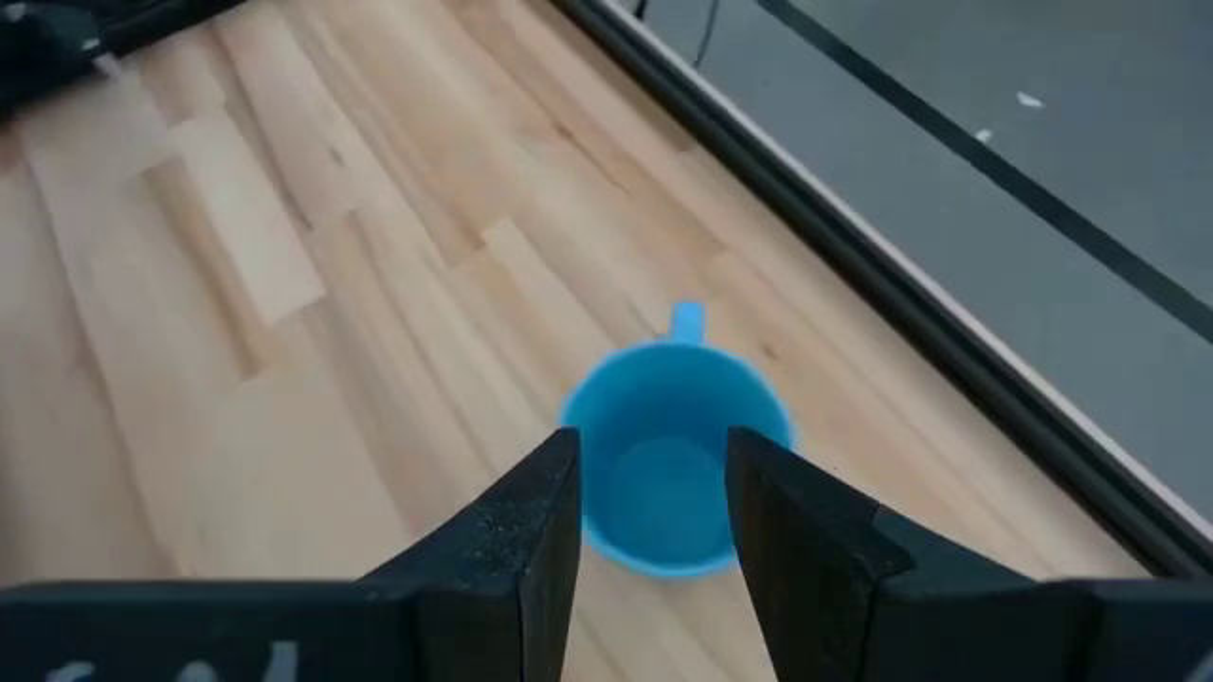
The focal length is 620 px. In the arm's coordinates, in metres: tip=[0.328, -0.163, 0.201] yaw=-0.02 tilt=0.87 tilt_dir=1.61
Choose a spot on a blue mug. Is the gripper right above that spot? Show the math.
Blue mug: pixel (662, 465)
Spot straight below the gripper: (659, 599)
Offset right in the picture ≈ 0.004 m
Offset up in the picture ≈ 0.063 m
Picture right, in the arm's axes = (cos(yaw), sin(yaw)) = (cos(-0.02), sin(-0.02)) = (1.000, -0.020)
Picture up, in the arm's axes = (-sin(yaw), cos(yaw)) = (0.020, 1.000)
Move = offset right × picture right + offset up × picture up = 0.004 × (1.000, -0.020) + 0.063 × (0.020, 1.000) = (0.005, 0.063) m
Goal = tip + move = (0.328, -0.163) + (0.005, 0.063) = (0.333, -0.100) m
Length of the move = √(0.005² + 0.063²) = 0.063 m
Lined up (within 0.02 m)? 0.063 ≥ 0.02, so no
